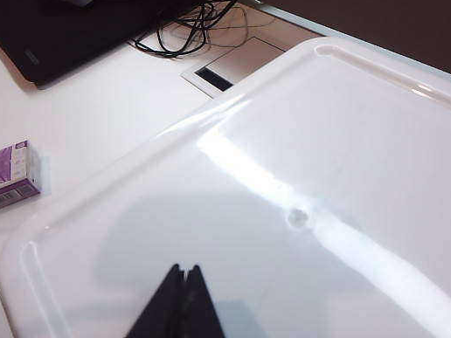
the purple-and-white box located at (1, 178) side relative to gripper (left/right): Left.
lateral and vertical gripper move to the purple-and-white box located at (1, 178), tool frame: Left 0.19 m, down 0.14 m.
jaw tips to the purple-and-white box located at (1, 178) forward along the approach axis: 0.21 m.
